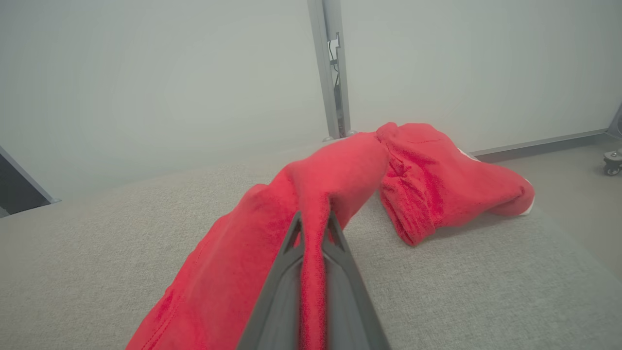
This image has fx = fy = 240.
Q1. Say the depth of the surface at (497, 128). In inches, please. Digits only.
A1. 28

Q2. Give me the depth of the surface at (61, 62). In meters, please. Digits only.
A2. 0.55

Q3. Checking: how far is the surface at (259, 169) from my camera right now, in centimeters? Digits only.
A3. 41

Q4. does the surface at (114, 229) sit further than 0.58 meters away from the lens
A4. no

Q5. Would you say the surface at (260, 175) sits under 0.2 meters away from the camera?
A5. no

